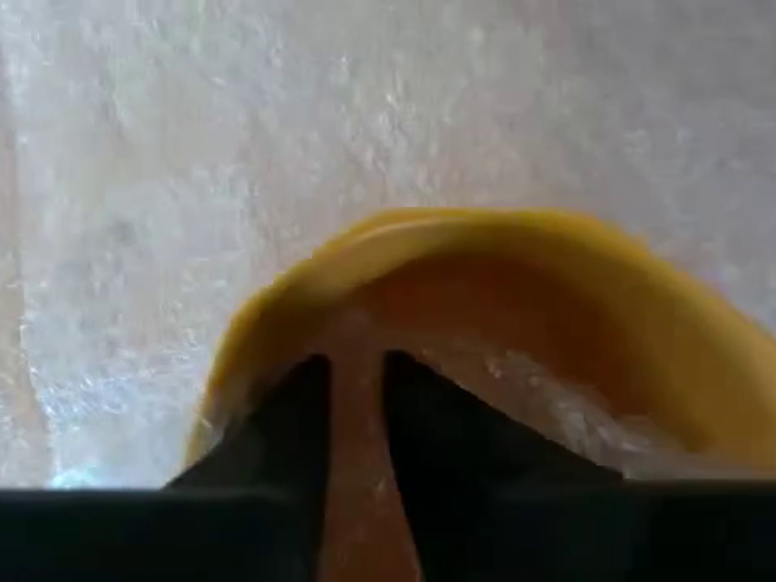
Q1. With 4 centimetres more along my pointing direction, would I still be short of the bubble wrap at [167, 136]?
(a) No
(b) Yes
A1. b

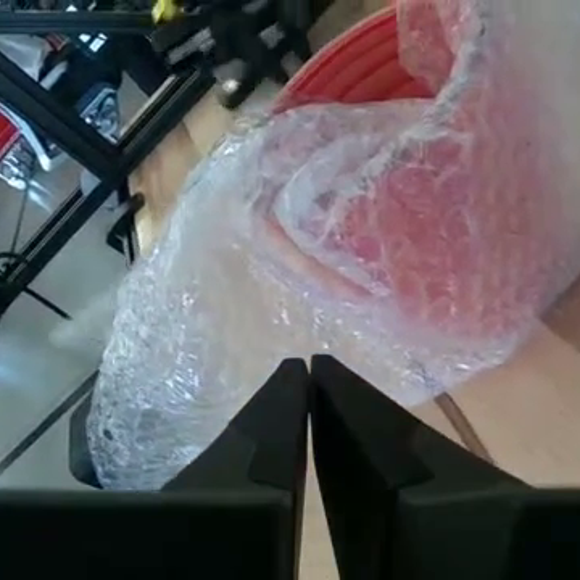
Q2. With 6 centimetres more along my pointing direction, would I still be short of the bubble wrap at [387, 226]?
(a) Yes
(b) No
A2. b

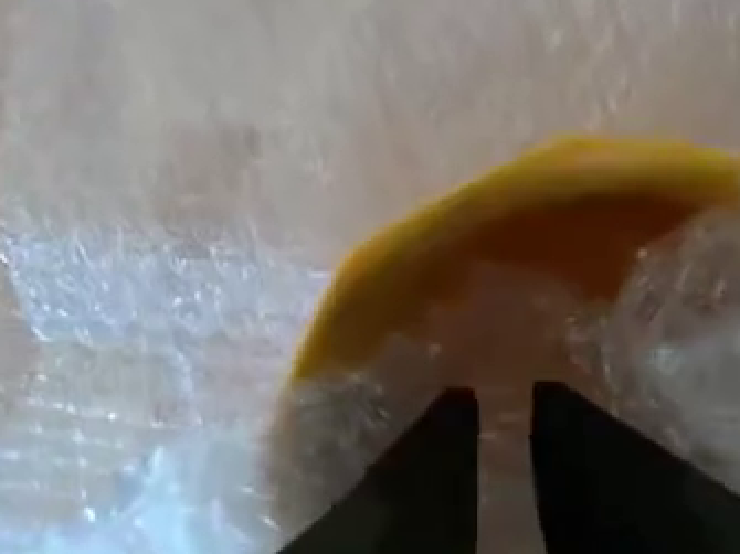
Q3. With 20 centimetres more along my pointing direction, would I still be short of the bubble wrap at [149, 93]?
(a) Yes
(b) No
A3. b

